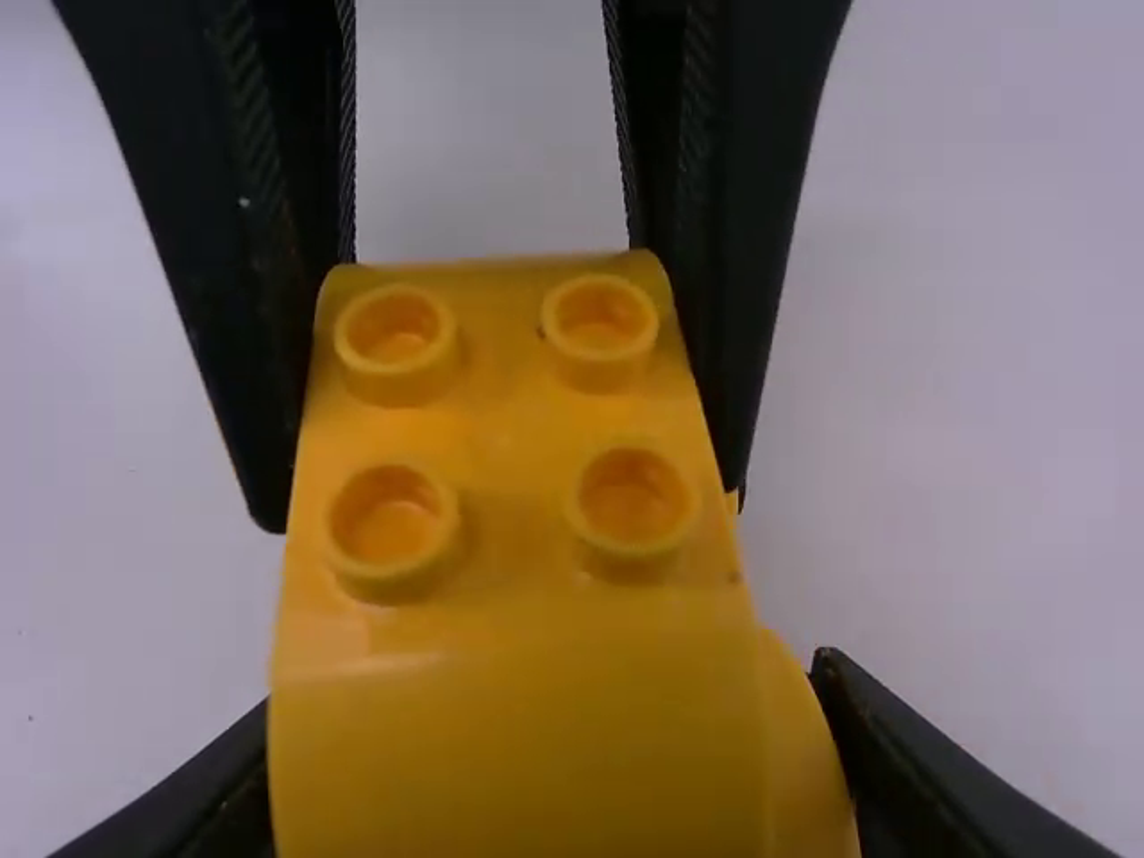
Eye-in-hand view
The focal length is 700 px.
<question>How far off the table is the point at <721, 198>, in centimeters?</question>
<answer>7.3</answer>
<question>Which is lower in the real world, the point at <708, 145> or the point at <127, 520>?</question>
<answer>point at <127, 520></answer>
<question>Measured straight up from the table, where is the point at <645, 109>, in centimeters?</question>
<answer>6.1</answer>
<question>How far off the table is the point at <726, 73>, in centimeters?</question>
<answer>8.0</answer>
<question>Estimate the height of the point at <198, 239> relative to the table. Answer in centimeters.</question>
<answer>7.5</answer>
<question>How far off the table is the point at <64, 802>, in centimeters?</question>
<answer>0.0</answer>
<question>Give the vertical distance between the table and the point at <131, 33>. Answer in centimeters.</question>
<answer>8.4</answer>
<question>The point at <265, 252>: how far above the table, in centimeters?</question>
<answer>7.3</answer>
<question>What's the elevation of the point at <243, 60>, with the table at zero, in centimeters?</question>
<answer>8.1</answer>
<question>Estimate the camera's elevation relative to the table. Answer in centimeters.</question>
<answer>11.0</answer>
